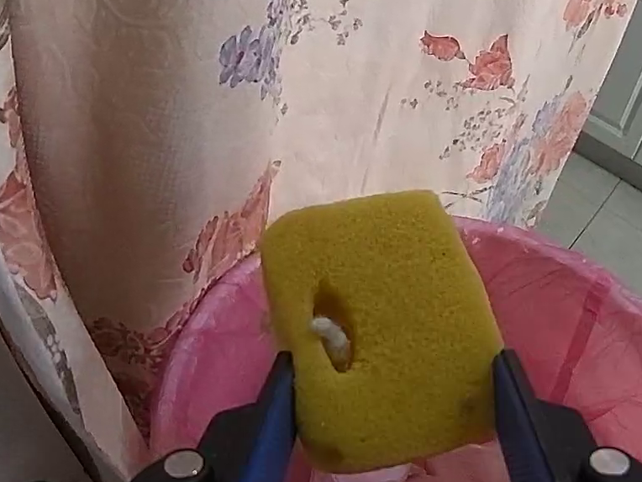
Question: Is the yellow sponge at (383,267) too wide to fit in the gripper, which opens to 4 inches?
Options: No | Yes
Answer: No

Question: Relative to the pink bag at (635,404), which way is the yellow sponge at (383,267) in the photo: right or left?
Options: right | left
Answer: left

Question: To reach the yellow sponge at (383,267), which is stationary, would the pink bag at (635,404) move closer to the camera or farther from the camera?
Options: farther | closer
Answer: closer

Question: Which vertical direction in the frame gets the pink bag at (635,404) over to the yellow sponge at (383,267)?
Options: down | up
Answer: up

